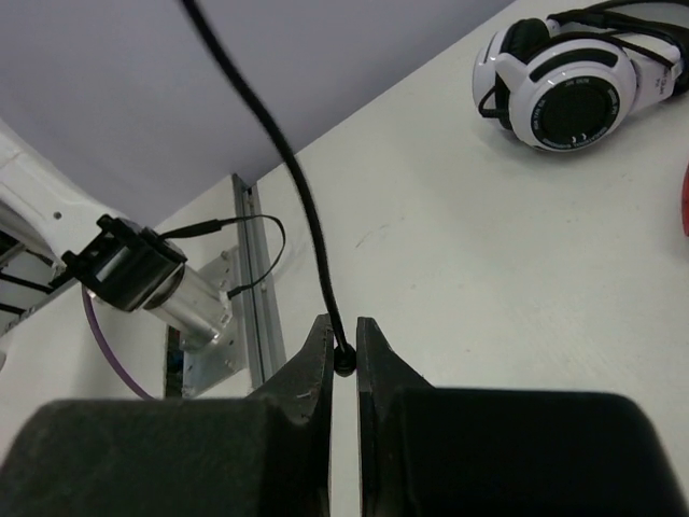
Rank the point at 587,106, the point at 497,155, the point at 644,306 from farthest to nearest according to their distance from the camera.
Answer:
the point at 497,155 > the point at 587,106 > the point at 644,306

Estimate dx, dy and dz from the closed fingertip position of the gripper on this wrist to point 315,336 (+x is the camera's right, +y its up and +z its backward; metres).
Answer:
(-0.008, 0.001, 0.022)

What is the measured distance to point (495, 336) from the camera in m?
0.33

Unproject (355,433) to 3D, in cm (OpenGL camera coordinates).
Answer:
(0.5, -13.8, -33.8)

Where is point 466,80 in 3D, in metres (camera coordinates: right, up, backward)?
(0.151, 0.234, -0.543)

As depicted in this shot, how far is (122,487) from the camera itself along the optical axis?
1.18 inches

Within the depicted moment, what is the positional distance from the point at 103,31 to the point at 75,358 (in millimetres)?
463

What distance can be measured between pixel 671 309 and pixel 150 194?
27.54 inches

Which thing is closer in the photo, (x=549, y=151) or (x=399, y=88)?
(x=549, y=151)

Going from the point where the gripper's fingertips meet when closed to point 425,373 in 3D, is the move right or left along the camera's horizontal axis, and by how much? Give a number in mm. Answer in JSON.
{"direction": "right", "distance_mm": 62}

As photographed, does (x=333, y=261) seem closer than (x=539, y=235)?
No

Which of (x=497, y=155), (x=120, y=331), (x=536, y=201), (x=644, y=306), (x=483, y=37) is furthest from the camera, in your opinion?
(x=120, y=331)

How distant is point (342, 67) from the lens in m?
0.64

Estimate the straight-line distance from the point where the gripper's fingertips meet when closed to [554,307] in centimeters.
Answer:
22.7

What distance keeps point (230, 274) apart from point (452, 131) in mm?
323

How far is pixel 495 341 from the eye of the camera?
1.060ft

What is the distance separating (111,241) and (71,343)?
15.56 inches

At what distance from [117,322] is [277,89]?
427 mm

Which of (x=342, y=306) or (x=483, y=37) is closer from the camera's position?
(x=342, y=306)

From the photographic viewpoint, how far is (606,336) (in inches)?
11.19

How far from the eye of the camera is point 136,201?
69.7cm

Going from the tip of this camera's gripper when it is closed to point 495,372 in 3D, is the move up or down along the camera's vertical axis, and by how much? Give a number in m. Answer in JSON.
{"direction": "down", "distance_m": 0.058}

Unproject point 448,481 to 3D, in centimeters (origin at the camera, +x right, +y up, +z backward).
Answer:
(0.7, -1.6, -3.0)

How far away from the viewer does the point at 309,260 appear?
49.4 centimetres

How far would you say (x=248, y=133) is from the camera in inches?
26.26

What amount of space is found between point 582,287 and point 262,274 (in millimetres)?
354

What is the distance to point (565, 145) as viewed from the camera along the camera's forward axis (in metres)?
0.36
